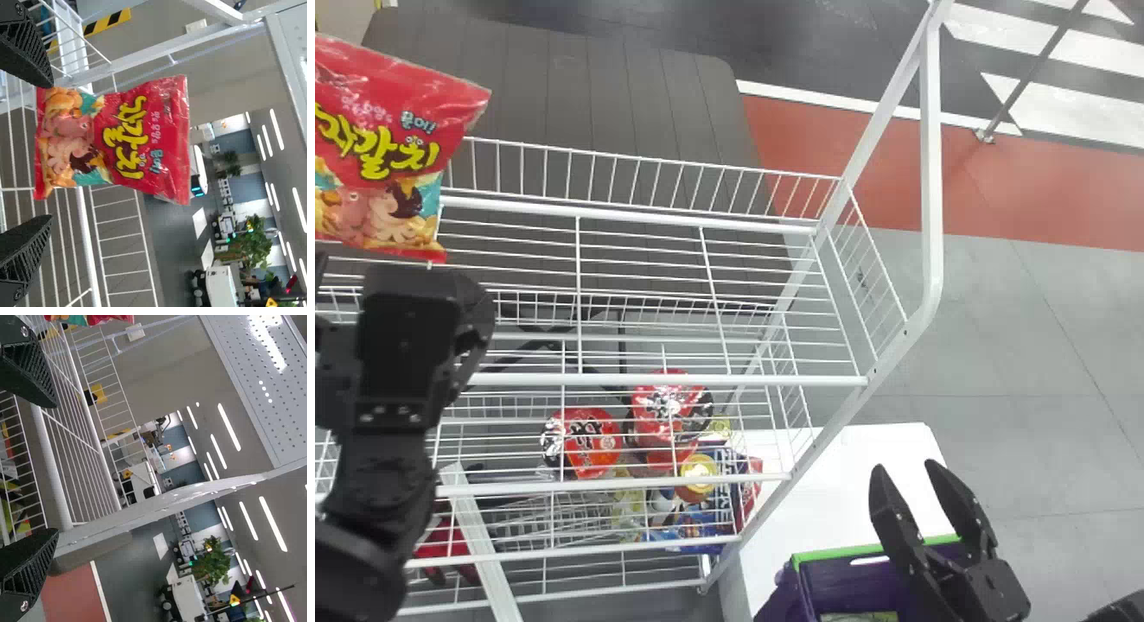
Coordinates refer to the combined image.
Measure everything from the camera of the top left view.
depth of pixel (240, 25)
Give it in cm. 36.7 centimetres
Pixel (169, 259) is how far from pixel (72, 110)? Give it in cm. 376.4 centimetres
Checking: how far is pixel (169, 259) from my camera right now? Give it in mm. 3714 millimetres
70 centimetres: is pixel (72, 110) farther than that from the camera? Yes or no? No
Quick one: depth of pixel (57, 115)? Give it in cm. 32.1 centimetres
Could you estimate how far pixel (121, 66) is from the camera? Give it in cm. 41.3 centimetres
